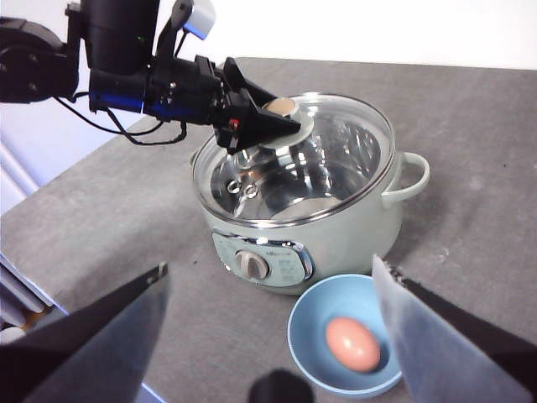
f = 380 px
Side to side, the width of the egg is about 1.6 inches.
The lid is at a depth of 20.3 inches.
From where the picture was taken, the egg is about 14.0 inches away.
